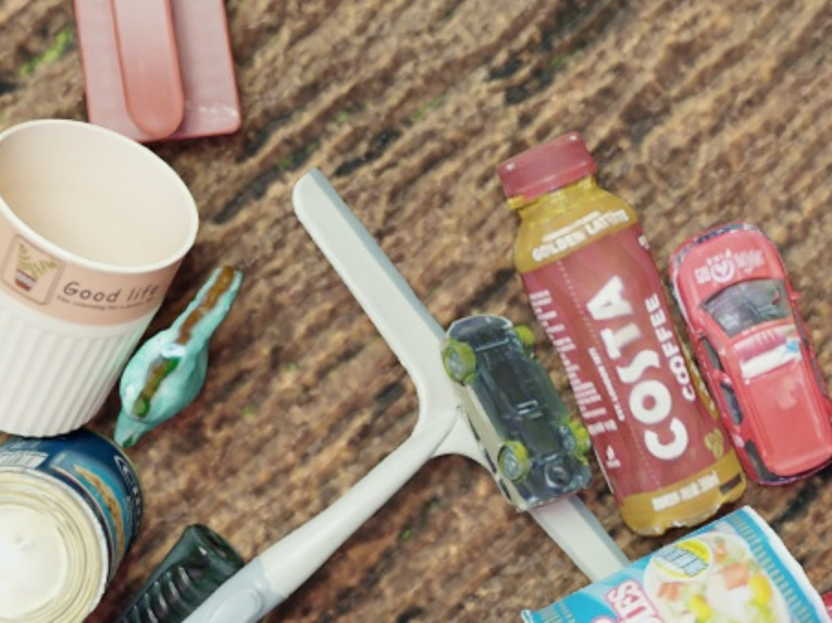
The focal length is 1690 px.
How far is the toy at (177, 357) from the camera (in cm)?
70.8
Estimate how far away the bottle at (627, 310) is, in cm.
73.7
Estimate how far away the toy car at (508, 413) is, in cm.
73.5
